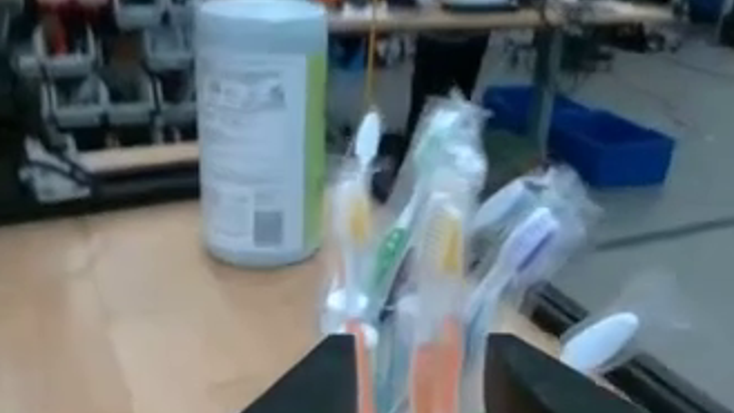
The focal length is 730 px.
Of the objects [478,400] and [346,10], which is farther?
[346,10]

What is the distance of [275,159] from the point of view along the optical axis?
0.580 m

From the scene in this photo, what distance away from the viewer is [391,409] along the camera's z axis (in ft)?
1.108

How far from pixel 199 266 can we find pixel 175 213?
120 millimetres

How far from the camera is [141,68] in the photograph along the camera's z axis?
7.442 feet

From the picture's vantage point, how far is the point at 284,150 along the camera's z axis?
57.9cm

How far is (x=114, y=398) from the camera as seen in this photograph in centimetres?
44.9

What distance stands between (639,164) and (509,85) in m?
0.698

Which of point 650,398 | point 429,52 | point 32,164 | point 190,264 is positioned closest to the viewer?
point 650,398

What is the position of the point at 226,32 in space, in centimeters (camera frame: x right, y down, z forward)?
(-10.6, -13.0, 54.6)

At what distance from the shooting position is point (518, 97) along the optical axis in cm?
335.1

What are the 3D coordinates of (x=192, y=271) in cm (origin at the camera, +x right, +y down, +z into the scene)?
(-14.8, 5.5, 61.0)

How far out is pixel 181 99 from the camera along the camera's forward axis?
226.4cm

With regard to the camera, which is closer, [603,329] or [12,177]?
[603,329]

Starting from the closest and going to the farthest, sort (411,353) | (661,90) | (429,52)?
1. (411,353)
2. (429,52)
3. (661,90)

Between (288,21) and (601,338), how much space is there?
1.197 feet

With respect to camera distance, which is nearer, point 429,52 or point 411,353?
point 411,353

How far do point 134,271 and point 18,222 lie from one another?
15.8 cm

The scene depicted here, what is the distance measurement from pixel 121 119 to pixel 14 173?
1.624 meters

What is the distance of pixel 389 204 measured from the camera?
1.497 ft

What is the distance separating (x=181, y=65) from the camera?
223.6 cm

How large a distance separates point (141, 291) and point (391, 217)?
0.788ft

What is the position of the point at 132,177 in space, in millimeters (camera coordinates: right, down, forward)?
(-247, -30, 755)
